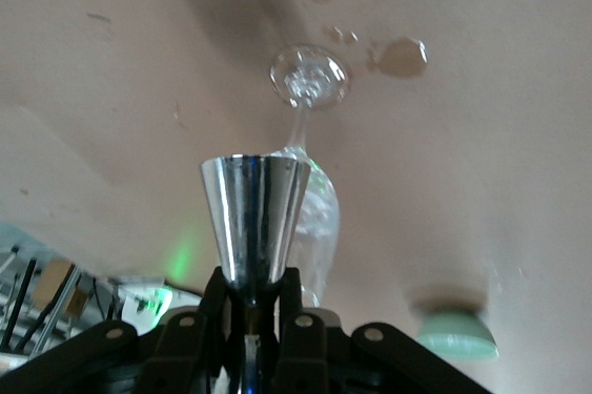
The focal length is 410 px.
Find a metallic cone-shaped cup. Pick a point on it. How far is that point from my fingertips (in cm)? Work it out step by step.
Where the fingertips would meet: pixel (255, 306), depth ≈ 16.4 cm
Metallic cone-shaped cup: pixel (254, 192), depth ≈ 13.0 cm
Ahead = object depth - fingertip depth = 13.0 - 16.4 = -3.4 cm
Right of the fingertips ≈ 0.2 cm
Down from the fingertips ≈ -4.9 cm
Total distance = √(ahead² + right² + down²) = √((-3.4)² + 0.2² + (-4.9)²) = 6.0 cm
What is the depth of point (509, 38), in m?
0.298
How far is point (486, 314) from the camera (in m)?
0.714
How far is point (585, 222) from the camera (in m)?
0.456
